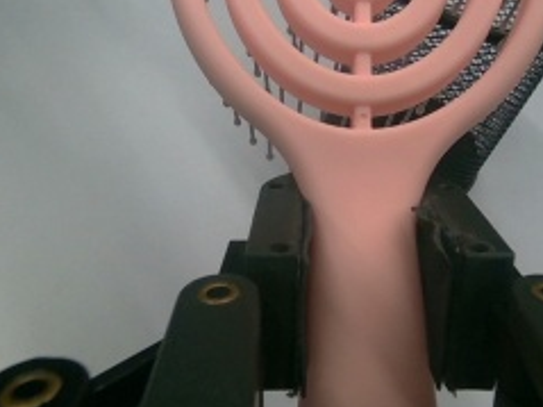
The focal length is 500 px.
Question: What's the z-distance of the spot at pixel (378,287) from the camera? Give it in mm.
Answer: Approximately 74 millimetres.

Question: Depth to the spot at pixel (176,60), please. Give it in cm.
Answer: Approximately 27.0 centimetres.

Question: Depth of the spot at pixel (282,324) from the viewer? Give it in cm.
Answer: It's 7.0 centimetres away.

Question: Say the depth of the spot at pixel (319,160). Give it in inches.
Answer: About 2.9 inches.

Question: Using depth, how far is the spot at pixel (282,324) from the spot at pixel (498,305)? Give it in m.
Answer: I'd say 0.030 metres.

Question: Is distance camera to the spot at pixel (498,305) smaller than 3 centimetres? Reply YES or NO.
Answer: NO.

